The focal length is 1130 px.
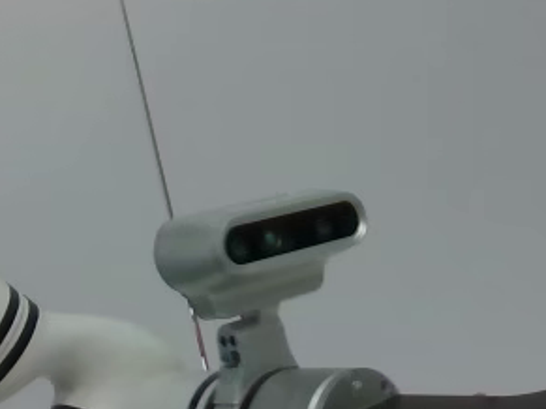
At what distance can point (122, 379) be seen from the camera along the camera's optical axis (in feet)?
1.924

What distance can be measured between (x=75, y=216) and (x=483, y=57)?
1.208 ft

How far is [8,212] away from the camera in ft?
2.865

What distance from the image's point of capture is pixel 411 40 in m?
0.952

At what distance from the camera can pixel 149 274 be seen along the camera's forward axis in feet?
2.943

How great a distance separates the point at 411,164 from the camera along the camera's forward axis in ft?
3.114

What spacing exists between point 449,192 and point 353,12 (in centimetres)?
17.2

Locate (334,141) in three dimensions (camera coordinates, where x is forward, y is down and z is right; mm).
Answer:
(934, -52, 51)

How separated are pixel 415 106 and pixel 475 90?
5.6 cm

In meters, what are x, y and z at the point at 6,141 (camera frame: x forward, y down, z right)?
(0.875, -0.048, -0.203)

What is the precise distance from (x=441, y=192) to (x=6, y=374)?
47.6cm

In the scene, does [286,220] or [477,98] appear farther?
[477,98]

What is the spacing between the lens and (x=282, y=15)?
927mm

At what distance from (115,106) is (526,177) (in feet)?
1.164

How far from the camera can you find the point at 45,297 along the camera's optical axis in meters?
0.878

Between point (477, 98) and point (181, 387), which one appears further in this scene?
point (477, 98)

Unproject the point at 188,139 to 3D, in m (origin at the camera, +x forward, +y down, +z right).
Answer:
(0.906, -0.052, -0.067)

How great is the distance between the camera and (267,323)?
535 mm

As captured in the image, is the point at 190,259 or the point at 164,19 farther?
the point at 164,19

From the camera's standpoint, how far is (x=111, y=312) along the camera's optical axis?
2.917 feet

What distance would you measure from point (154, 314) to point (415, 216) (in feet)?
0.759
